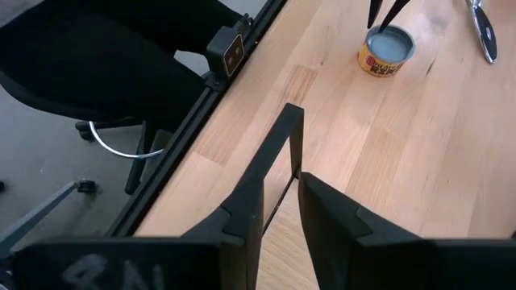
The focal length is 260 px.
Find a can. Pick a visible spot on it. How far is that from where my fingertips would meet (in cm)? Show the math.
Where the fingertips would meet: at (282, 188), depth ≈ 10.9 cm
Can: at (389, 45), depth ≈ 34.7 cm
Forward = object depth - fingertip depth = 34.7 - 10.9 = 23.8 cm
Right of the fingertips ≈ 16.6 cm
Down from the fingertips ≈ -15.0 cm
Straight-line distance = √(forward² + right² + down²) = √(23.8² + 16.6² + (-15.0)²) = 32.7 cm
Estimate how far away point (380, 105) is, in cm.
34.9
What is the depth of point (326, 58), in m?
0.37
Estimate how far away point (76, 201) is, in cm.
107.4
